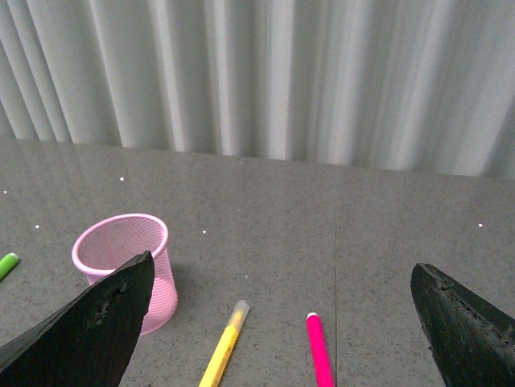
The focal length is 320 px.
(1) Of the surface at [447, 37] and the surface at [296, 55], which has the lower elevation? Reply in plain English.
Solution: The one that's lower is the surface at [296, 55].
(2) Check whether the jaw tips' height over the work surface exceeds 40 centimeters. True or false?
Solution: False
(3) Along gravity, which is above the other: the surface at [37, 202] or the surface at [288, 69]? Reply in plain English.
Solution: Of the surface at [37, 202] and the surface at [288, 69], the surface at [288, 69] is higher.
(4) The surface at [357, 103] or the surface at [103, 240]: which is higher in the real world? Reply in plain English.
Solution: The one that's higher is the surface at [357, 103].
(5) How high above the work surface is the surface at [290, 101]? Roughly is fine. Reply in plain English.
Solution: The surface at [290, 101] is 12 centimeters above the work surface.
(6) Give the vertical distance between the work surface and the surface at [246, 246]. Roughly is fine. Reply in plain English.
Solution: The surface at [246, 246] is 0 centimeters above the work surface.
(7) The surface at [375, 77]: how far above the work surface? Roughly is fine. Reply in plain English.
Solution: The surface at [375, 77] is 17 centimeters above the work surface.
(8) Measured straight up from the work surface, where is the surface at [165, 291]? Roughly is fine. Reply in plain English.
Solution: Relative to the work surface, the height of the surface at [165, 291] is 4 centimeters.
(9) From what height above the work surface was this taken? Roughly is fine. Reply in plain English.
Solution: The camera is 29 centimeters above the work surface.
